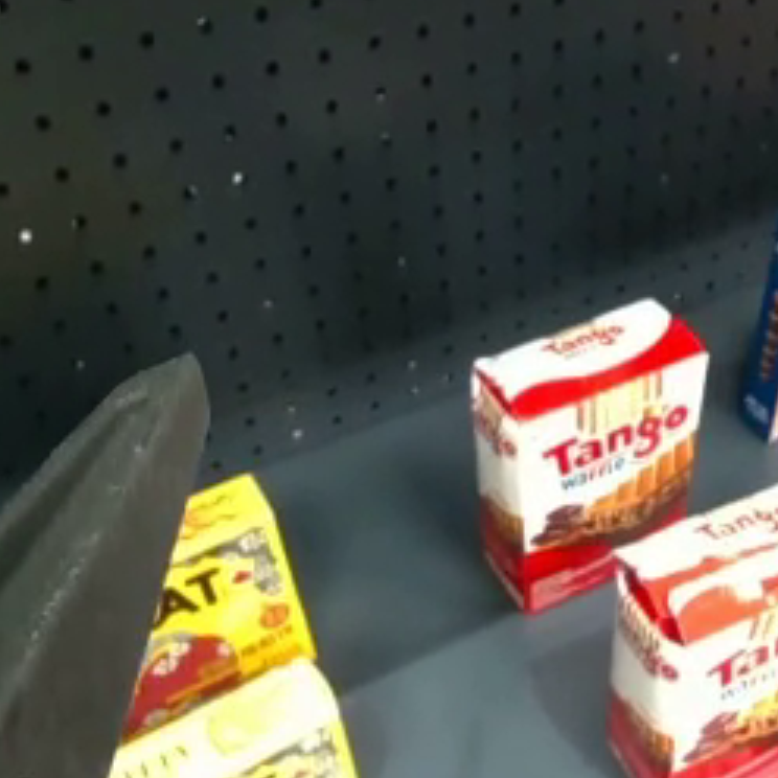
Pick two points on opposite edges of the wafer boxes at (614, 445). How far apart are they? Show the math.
Real span: about 10.8 cm
Endpoints: (480, 495), (701, 414)
Span in the image = sqrt((701 - 480)^2 + (495 - 414)^2) = 235 px
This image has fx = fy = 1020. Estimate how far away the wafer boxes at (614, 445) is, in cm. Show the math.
Distance = focal length * real span / span in the image = 1020 * 10.8 / 235 = 46.9 cm
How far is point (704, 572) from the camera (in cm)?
35.1
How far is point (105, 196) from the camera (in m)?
0.443
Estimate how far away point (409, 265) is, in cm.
54.2
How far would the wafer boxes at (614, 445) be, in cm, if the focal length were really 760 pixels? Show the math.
Distance = focal length * real span / span in the image = 760 * 10.8 / 235 = 34.9 cm
